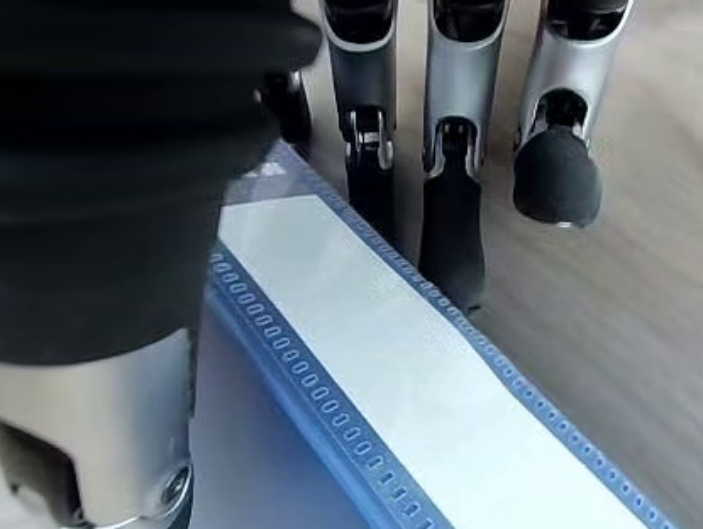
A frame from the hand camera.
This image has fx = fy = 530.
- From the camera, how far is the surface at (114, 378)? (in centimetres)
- 6.5 cm
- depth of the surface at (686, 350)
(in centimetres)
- 13.9 cm
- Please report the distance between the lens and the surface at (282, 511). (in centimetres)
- 11.4 cm
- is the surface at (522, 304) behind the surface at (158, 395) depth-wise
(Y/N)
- Y
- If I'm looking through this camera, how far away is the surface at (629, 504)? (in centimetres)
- 10.3 cm
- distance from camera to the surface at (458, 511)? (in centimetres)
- 9.0 cm
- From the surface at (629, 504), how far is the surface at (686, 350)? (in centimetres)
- 5.4 cm
